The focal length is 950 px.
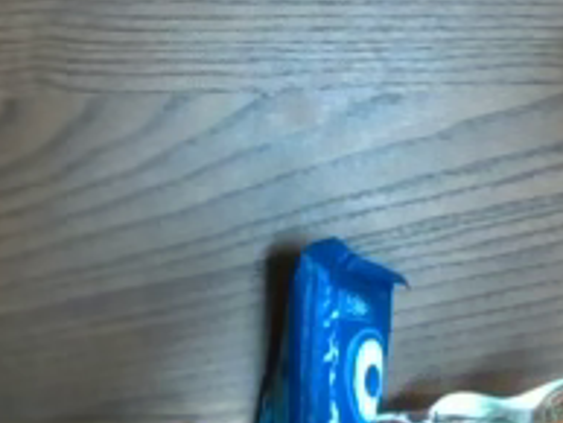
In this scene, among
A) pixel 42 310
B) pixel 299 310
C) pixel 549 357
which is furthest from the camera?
pixel 549 357

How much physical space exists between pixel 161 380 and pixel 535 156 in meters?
0.177

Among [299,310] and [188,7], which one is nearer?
[299,310]

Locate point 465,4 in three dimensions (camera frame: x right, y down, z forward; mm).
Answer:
(75, -84, 385)

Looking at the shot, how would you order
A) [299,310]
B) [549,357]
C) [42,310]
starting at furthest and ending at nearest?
[549,357] > [42,310] > [299,310]

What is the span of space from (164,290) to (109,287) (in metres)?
0.021

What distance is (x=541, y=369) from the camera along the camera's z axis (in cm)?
39.3

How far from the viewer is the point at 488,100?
38.7 cm

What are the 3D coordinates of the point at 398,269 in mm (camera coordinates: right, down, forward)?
(48, 24, 383)

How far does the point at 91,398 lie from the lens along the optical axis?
36.9 centimetres

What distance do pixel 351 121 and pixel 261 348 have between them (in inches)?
3.84

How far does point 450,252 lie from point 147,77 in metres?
0.139

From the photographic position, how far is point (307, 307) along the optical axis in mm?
337

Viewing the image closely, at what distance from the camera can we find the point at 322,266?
0.337m

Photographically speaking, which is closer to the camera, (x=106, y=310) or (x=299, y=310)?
(x=299, y=310)

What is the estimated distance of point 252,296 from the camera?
376 millimetres

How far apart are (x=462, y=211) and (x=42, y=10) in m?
0.181

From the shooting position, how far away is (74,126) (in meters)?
0.367

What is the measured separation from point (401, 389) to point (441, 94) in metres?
0.122

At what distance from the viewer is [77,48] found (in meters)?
0.366

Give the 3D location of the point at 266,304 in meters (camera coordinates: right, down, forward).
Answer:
(-0.005, 0.037, 0.377)

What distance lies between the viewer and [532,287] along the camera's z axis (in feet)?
1.284
